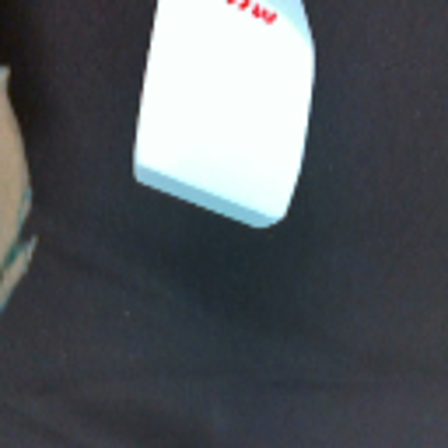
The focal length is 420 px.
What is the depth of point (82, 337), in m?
0.254
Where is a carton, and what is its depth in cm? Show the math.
Pixel: (229, 106)
Opposite edges: (145, 93), (307, 118)
Span in the image = √((307 - 145)² + (118 - 93)²) = 164 px
True span ≈ 5.1 cm
Distance = focal length · true span / span in the image = 420 · 5.1 / 164 = 13.1 cm
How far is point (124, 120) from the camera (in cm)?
19.8
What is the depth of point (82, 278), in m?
0.236
